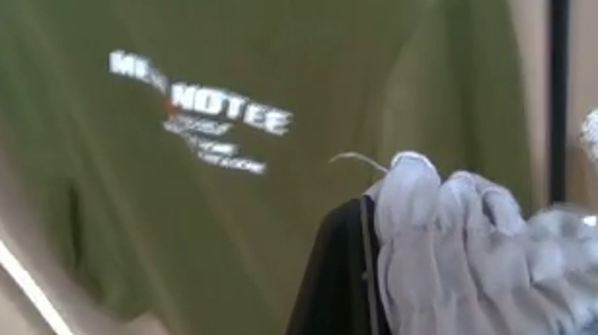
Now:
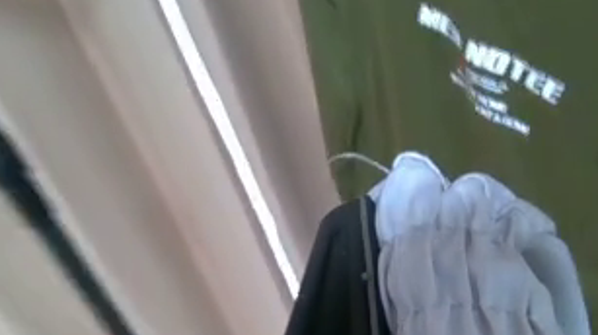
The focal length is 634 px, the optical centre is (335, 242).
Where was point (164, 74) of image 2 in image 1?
out of view
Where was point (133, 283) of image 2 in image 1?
out of view
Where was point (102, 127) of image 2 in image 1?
out of view
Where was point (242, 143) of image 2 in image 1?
out of view
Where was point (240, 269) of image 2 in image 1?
out of view
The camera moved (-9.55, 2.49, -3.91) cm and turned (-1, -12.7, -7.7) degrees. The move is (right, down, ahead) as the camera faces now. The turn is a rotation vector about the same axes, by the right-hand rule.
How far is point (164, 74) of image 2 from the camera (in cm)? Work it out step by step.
Match in image 1: out of view, so can't triangulate
Depth ≈ 63.1 cm
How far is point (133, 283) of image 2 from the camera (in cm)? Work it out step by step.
Match in image 1: out of view, so can't triangulate
Depth ≈ 81.0 cm
